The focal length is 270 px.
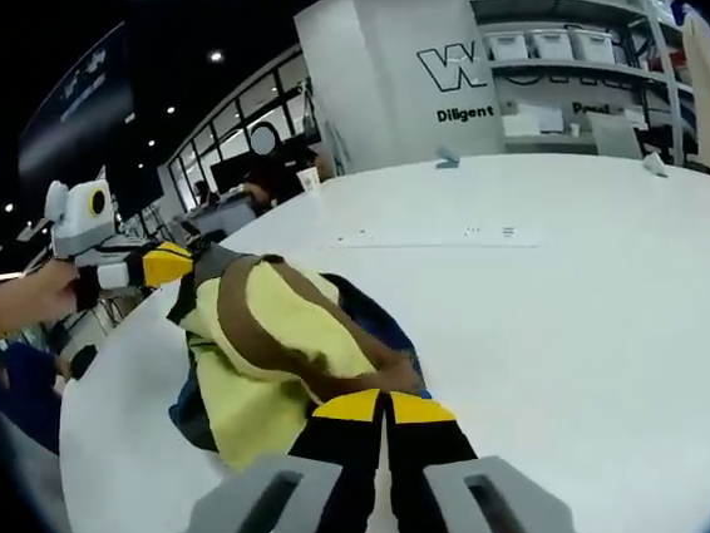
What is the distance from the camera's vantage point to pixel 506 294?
189mm

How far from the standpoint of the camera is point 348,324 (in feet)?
0.462

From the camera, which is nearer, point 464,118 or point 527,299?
point 527,299

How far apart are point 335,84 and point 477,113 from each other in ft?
4.369

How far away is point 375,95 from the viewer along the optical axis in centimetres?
201.5

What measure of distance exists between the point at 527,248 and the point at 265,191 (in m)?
2.000

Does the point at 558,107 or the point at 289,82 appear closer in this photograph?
the point at 558,107

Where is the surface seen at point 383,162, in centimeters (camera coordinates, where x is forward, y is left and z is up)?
(233.6, -25.1, 97.2)

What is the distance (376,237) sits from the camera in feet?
1.189

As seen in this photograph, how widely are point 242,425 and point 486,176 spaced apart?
0.582 metres

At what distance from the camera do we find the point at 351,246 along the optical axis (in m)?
0.365

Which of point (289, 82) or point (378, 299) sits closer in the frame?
point (378, 299)

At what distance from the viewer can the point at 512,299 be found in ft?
0.594

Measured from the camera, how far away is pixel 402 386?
0.116 m

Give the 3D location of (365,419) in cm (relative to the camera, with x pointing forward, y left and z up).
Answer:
(8.1, -0.3, -5.3)

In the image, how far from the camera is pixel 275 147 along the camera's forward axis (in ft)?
5.543

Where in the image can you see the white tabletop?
(612, 284)

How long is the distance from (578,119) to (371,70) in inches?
73.97
